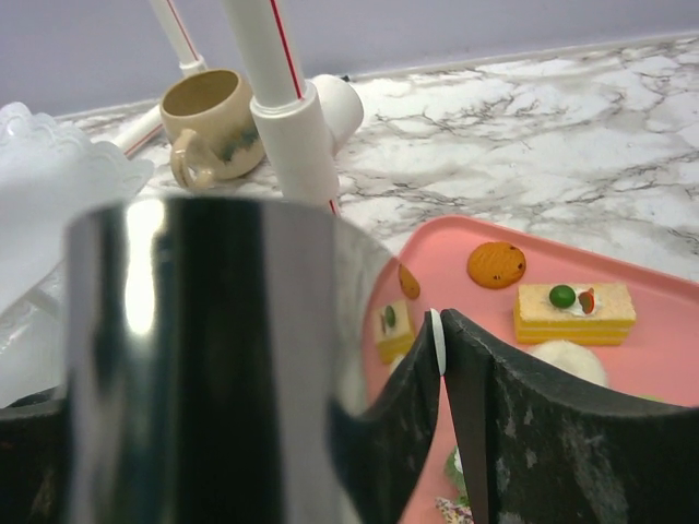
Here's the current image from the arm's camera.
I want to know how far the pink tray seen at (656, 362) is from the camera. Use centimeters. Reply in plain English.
Relative to the camera, the pink tray seen at (656, 362) sits at a depth of 26.1 cm.

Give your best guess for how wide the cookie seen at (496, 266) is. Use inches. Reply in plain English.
Side to side, the width of the cookie seen at (496, 266) is about 1.7 in.

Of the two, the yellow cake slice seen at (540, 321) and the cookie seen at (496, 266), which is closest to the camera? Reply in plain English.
For the yellow cake slice seen at (540, 321) versus the cookie seen at (496, 266), closer to the camera is the yellow cake slice.

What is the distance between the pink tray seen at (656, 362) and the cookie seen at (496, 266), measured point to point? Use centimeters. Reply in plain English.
Straight-line distance, the pink tray seen at (656, 362) to the cookie seen at (496, 266): 11.6 cm.

